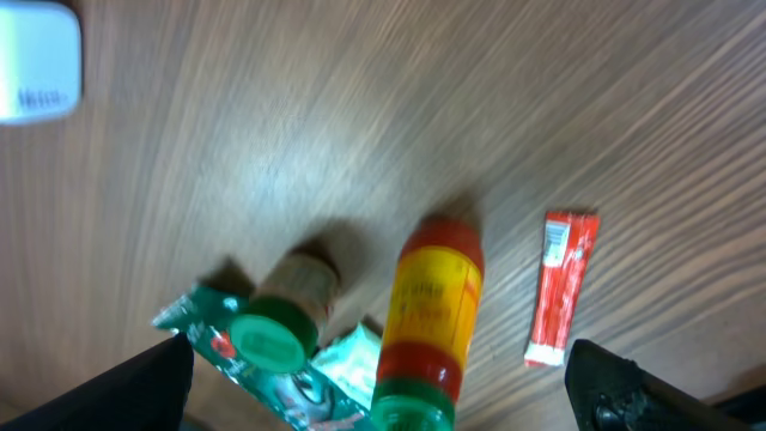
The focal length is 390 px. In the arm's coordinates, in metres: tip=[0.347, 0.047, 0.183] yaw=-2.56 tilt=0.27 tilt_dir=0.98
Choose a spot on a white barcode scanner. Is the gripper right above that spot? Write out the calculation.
White barcode scanner: at (41, 42)
Spot straight below the gripper: (454, 123)
Offset right in the image ≈ -0.294 m
Offset up in the image ≈ 0.044 m
Image right, in the arm's axes = (cos(yaw), sin(yaw)) = (cos(-2.56), sin(-2.56)) = (-0.836, -0.549)
Image up, in the arm's axes = (-sin(yaw), cos(yaw)) = (0.549, -0.836)
Move = offset right * image right + offset up * image up = -0.294 * (-0.836, -0.549) + 0.044 * (0.549, -0.836) = (0.270, 0.125) m
New position = tip + move = (0.347, 0.047) + (0.270, 0.125) = (0.617, 0.172) m
Distance to move = sqrt(0.270^2 + 0.125^2) = 0.298 m
Lined up (within 0.02 m)? 0.298 >= 0.02, so no
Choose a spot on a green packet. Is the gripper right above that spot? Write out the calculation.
Green packet: at (302, 395)
Spot straight below the gripper: (454, 123)
Offset right in the image ≈ -0.139 m
Offset up in the image ≈ -0.326 m
Image right, in the arm's axes = (cos(yaw), sin(yaw)) = (cos(-2.56), sin(-2.56)) = (-0.836, -0.549)
Image up, in the arm's axes = (-sin(yaw), cos(yaw)) = (0.549, -0.836)
Move = offset right * image right + offset up * image up = -0.139 * (-0.836, -0.549) + (-0.326) * (0.549, -0.836) = (-0.063, 0.349) m
New position = tip + move = (0.347, 0.047) + (-0.063, 0.349) = (0.284, 0.396) m
Distance to move = sqrt((-0.063)^2 + 0.349^2) = 0.355 m
Lined up (within 0.02 m)? 0.355 >= 0.02, so no
